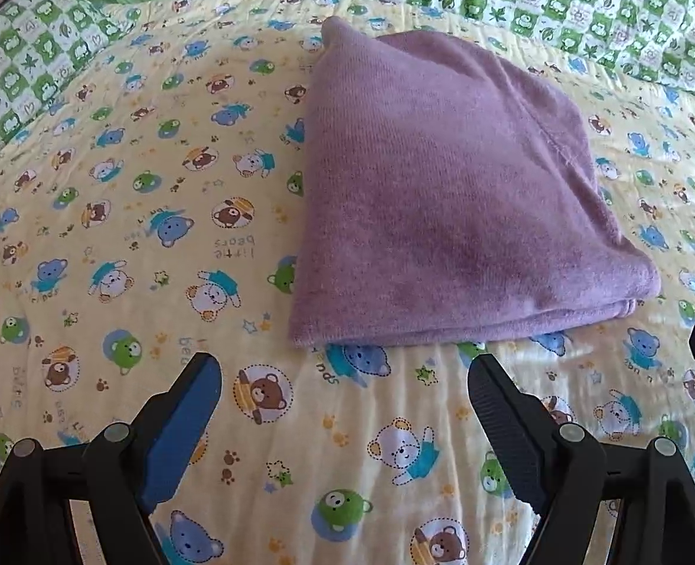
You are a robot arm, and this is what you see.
point 478,60 camera distance (centimeters) ... 26.3
estimated depth of point 536,312 (centimeters) ... 19.1
camera-to-point 307,210 distance (centimeters) ... 18.5
point 167,180 distance from lens (centimeters) ... 25.7
point 300,162 range from camera (centimeters) ... 27.2
